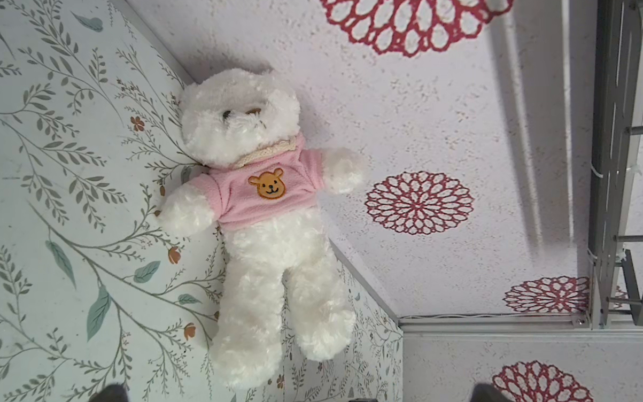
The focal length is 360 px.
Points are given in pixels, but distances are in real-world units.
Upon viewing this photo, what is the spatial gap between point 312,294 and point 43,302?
241 mm

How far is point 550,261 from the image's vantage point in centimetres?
66.5

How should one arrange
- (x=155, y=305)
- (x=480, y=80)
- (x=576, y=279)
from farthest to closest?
1. (x=576, y=279)
2. (x=480, y=80)
3. (x=155, y=305)

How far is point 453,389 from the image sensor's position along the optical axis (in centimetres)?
84.0

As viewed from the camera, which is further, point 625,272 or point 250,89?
point 625,272

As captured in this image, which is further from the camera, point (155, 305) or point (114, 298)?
point (155, 305)

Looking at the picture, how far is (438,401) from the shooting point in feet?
2.767

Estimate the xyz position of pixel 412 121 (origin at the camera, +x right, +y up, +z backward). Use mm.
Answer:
(114, 96, -461)

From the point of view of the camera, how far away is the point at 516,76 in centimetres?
39.6

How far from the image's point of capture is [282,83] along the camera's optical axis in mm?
395

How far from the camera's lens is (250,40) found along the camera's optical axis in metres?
0.395

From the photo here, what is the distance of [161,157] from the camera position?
355 millimetres

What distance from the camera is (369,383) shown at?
2.232 feet

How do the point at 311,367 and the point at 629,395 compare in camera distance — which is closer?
the point at 311,367

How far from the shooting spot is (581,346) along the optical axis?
77.4cm

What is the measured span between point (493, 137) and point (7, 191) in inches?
19.58

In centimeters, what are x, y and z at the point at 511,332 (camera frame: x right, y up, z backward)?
(42.1, -27.5, -82.1)

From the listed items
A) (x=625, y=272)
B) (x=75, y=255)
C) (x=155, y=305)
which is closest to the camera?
(x=75, y=255)

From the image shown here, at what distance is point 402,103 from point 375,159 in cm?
10.2

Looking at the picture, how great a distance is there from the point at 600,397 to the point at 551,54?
2.268 ft

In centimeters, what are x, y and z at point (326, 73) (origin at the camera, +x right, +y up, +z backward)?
(0.4, 14.0, -41.9)

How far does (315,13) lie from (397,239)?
42.6 centimetres

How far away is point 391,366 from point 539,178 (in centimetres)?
48.2
